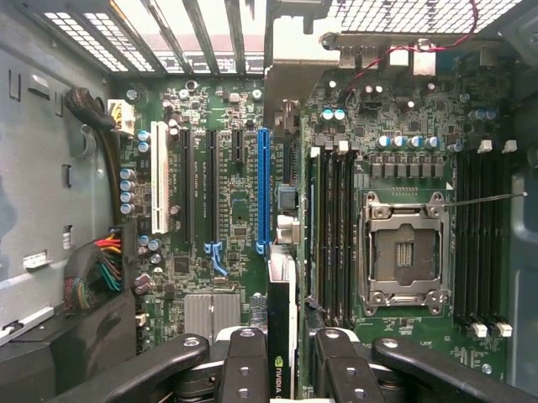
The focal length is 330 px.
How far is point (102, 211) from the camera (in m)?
0.251
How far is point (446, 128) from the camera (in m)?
0.271
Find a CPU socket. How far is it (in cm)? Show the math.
Position in the image: (404, 243)
Edge pixels: (403, 204), (403, 305)
Size in the image = 305 - 204 = 101 px
Real size ≈ 8.3 cm
Depth = focal length · real size / size in the image = 330 · 8.3 / 101 = 27.1 cm
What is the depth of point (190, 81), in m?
0.263
